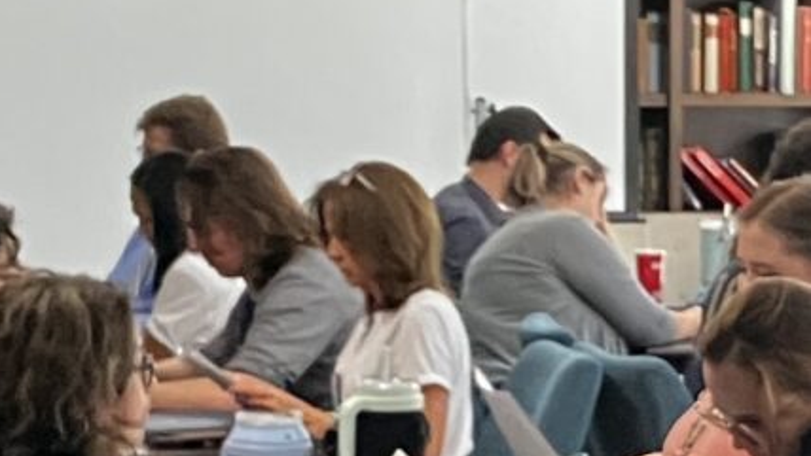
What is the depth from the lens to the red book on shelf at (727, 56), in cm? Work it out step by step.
Edges: (727, 9), (727, 92)
Real size across the line of sight ≈ 27.9 cm
Size in pixels = 92 − 9 = 83 px
Focal length ≈ 2210 px
Depth = focal length × real size ÷ size in pixels = 2210 × 27.9 ÷ 83 = 742.9 cm
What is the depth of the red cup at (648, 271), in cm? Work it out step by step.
Edges: (660, 250), (657, 300)
Real size across the line of sight ≈ 14.8 cm
Size in pixels = √((660 − 657)² + (300 − 250)²) = 50 px
Depth = focal length × real size ÷ size in pixels = 2210 × 14.8 ÷ 50 = 654.2 cm
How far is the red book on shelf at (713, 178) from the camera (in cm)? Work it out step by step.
Edges: (682, 149), (747, 204)
Real size across the line of sight ≈ 28.4 cm
Size in pixels = √((747 − 682)² + (204 − 149)²) = 85 px
Depth = focal length × real size ÷ size in pixels = 2210 × 28.4 ÷ 85 = 738.4 cm
